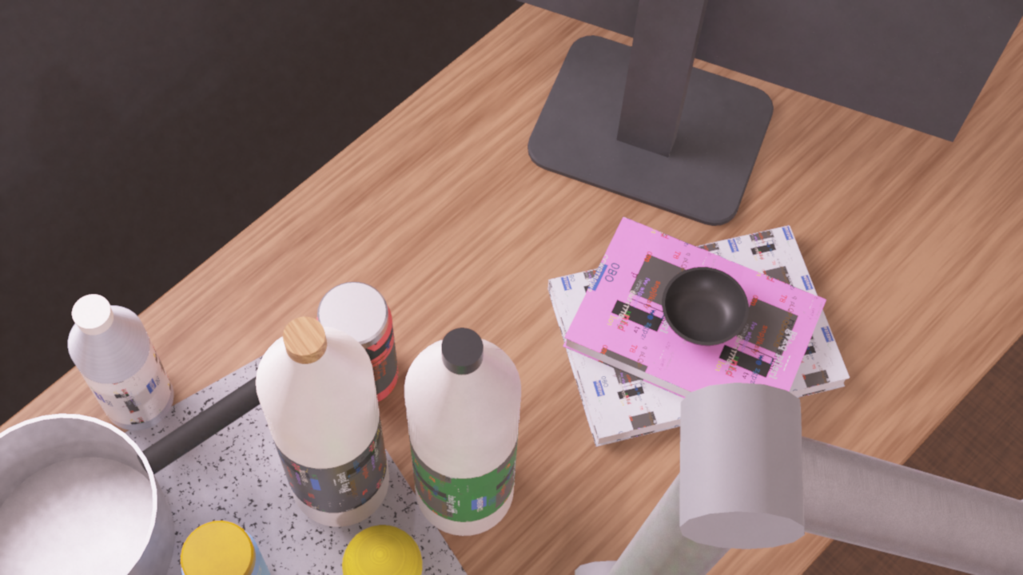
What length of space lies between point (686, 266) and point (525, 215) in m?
0.173

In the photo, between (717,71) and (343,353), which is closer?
(343,353)

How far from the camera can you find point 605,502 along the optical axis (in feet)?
4.280

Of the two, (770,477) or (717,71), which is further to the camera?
(717,71)

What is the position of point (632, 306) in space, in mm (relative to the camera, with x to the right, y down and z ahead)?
(112, 17, 1346)

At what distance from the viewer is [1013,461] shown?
216.8cm

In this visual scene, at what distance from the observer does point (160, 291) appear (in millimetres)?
1789

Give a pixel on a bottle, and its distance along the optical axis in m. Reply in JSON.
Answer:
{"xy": [463, 431], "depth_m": 1.072}

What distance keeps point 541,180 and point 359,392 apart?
436 millimetres

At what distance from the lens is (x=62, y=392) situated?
133.9cm

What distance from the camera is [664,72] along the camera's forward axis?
52.59 inches

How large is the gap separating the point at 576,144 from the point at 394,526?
442 mm

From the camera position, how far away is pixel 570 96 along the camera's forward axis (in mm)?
1485

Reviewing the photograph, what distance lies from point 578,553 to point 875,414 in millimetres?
308

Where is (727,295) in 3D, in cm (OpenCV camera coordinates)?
(19.9, 0.7, 134.0)

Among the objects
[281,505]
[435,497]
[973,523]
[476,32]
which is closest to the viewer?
[973,523]

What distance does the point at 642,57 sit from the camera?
4.359 feet

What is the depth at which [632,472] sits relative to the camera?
1318 millimetres
